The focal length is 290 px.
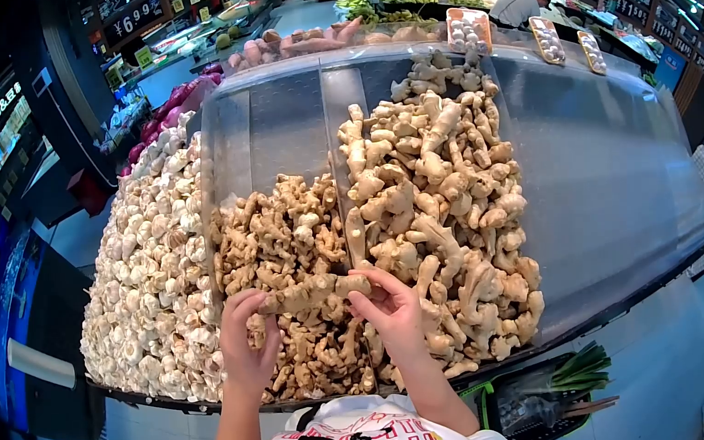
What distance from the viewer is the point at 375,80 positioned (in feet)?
2.120

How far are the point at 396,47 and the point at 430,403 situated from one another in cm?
84.5

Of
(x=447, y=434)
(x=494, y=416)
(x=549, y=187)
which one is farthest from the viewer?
(x=494, y=416)

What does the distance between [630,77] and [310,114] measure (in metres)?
1.378

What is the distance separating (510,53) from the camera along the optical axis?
2.215ft

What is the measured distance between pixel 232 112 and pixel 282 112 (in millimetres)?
137

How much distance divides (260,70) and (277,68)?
51 mm

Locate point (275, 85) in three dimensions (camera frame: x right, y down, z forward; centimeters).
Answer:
(-20.2, -34.1, 64.8)

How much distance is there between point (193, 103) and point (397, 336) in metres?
0.844

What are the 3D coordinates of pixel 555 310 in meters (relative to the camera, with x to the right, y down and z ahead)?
(0.525, 0.234, 0.571)

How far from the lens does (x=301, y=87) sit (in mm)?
652

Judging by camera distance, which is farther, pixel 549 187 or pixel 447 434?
pixel 549 187

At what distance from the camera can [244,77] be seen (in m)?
0.679

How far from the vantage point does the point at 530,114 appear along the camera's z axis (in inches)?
25.00

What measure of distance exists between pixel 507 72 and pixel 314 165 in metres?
0.599

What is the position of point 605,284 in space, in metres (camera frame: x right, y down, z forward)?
(0.716, 0.178, 0.551)

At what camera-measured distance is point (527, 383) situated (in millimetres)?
939

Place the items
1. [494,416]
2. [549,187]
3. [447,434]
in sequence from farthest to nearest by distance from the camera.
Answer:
[494,416] > [549,187] > [447,434]

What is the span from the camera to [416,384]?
321 millimetres

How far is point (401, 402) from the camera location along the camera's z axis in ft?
1.423

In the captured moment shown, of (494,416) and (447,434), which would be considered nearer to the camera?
(447,434)

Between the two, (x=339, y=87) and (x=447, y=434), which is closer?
(x=447, y=434)

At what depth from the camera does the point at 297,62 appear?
68.7 cm
